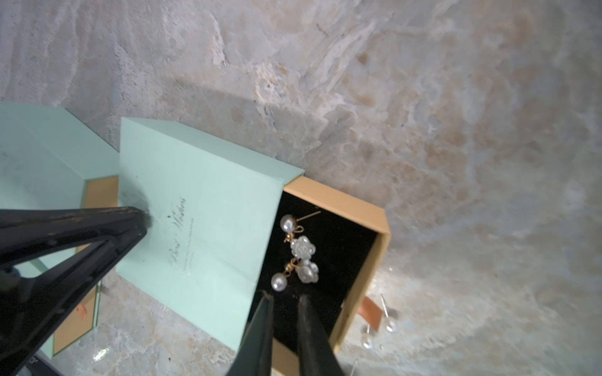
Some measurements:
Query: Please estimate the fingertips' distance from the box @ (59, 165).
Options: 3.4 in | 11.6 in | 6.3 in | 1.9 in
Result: 6.3 in
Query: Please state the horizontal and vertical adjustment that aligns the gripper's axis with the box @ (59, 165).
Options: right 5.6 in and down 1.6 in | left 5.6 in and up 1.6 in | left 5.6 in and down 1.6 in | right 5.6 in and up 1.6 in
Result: left 5.6 in and up 1.6 in
